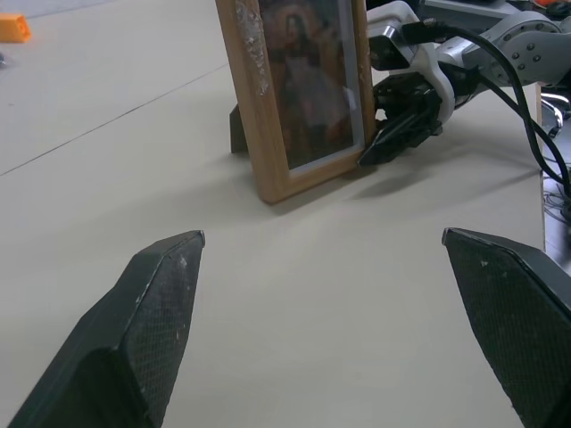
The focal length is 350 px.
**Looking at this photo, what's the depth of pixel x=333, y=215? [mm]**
281 millimeters.

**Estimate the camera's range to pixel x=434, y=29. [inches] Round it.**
11 inches, roughly.

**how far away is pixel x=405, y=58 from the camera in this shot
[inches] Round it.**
The depth is 11 inches.

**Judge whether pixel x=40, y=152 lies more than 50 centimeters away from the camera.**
No.

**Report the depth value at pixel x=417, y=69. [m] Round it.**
Somewhere near 0.29 meters.

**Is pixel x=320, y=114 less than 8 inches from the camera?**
No.

